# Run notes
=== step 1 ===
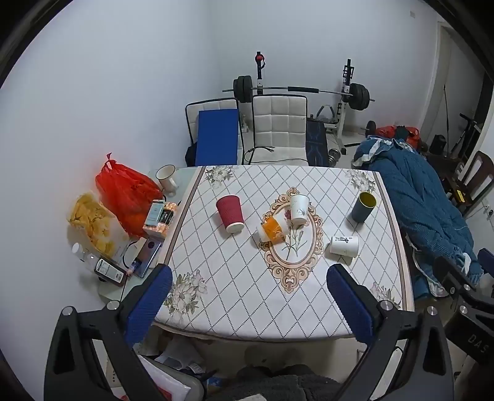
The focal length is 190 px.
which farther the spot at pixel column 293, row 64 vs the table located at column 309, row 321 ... The spot at pixel column 293, row 64
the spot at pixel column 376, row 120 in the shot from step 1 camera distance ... 201 cm
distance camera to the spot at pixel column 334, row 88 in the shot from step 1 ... 179 cm
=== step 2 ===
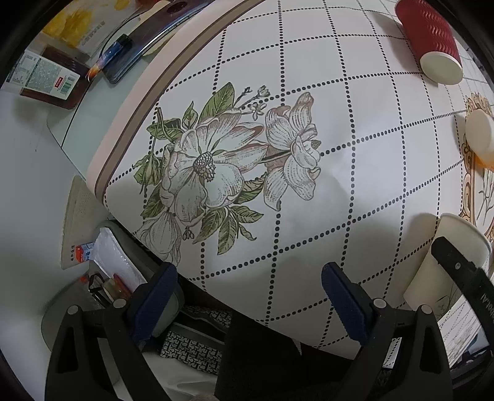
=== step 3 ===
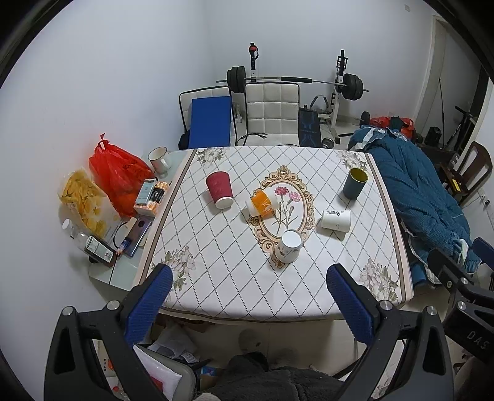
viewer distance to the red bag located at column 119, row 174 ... 58 cm
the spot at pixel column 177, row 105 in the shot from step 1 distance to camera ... 110 cm
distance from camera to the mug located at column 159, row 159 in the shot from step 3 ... 71 cm
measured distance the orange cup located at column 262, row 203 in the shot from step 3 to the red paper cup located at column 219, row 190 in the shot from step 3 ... 15 cm
